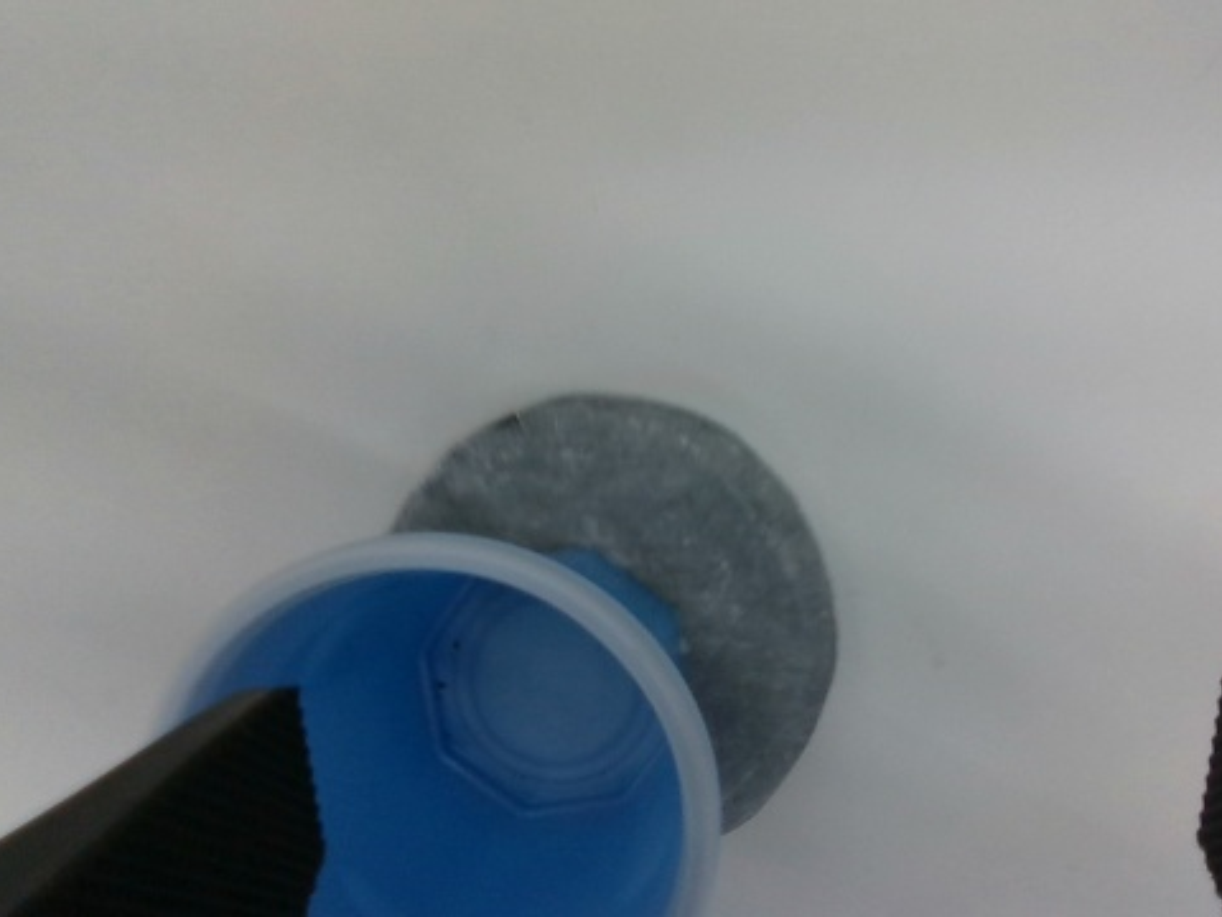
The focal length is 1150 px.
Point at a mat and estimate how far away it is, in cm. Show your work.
Pixel: (696, 520)
Opposite edges: (496, 421), (821, 714)
Size in pixels = sqrt((821 - 496)^2 + (714 - 421)^2) = 438 px
Physical size: about 8.2 cm
Distance from the camera = focal length * physical size / size in pixels = 1150 * 8.2 / 438 = 21.5 cm
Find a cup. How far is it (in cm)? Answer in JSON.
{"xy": [467, 714], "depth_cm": 22.1}
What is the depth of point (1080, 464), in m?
0.21
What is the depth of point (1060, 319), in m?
0.21
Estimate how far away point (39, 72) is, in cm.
22.1
